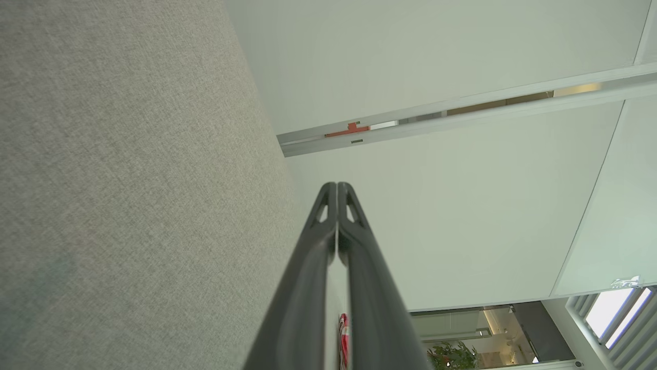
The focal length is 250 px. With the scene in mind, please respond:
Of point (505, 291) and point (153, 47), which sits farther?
point (505, 291)

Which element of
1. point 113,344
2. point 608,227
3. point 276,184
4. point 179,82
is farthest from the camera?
point 608,227

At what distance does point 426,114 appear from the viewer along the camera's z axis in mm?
712

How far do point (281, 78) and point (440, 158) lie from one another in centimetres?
52.8

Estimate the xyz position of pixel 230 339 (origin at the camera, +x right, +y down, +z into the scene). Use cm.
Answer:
(-9.3, 15.5, 23.2)

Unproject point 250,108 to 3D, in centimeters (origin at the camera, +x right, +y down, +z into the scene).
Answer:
(-11.0, -9.6, 35.2)

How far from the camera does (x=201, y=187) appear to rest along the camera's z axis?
0.23m

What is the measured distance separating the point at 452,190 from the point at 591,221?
0.57 meters

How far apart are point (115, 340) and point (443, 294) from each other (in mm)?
1254

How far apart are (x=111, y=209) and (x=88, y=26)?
0.384ft

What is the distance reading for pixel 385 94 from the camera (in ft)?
2.26

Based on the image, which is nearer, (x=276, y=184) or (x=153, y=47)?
(x=153, y=47)

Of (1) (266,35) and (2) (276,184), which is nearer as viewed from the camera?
(2) (276,184)

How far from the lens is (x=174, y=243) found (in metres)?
0.19

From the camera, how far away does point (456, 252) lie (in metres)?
0.98

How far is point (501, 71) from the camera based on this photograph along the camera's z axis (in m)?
0.63

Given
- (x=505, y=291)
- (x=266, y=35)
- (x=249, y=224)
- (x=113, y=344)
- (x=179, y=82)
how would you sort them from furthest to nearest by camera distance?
(x=505, y=291) > (x=266, y=35) > (x=249, y=224) > (x=179, y=82) > (x=113, y=344)

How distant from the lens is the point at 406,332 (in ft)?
0.17

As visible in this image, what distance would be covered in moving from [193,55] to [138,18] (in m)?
0.06

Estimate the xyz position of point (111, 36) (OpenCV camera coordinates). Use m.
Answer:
(-0.149, -0.096, 0.164)

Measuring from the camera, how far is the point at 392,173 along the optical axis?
81.1 cm

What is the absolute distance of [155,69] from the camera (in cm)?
19.7

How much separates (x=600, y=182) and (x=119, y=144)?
4.008 ft
